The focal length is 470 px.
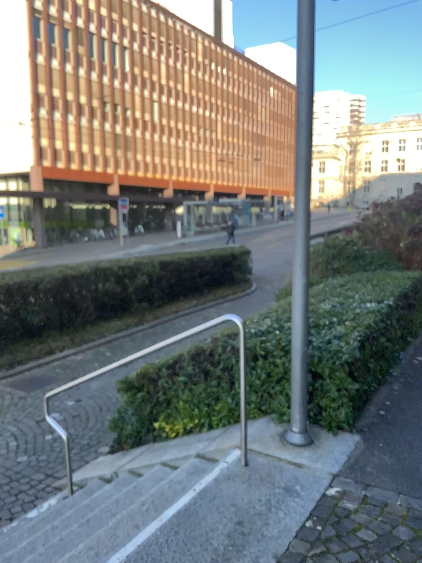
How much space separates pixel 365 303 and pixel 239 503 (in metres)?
2.78

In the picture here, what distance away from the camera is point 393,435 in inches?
135

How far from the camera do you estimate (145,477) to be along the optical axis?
3480 mm

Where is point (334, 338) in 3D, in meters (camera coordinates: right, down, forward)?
(1.04, 0.53, 3.99)

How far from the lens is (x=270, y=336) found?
3.96 metres

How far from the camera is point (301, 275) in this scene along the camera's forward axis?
3.31m

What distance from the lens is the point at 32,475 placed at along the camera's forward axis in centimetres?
453

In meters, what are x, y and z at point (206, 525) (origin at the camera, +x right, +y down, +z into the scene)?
(-0.02, 1.30, 2.45)

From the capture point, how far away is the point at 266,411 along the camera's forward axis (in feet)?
12.4

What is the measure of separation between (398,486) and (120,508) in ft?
5.56

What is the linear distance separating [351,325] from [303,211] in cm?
146

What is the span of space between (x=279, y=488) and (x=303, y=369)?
0.85 meters

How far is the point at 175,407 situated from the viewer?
4312 millimetres

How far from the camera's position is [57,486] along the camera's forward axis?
4.50 meters

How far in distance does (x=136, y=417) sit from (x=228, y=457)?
180 cm

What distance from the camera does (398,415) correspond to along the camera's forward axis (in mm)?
3756

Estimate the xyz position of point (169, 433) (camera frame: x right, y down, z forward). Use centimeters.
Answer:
(-37, 144, 433)

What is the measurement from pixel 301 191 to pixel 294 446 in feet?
5.78
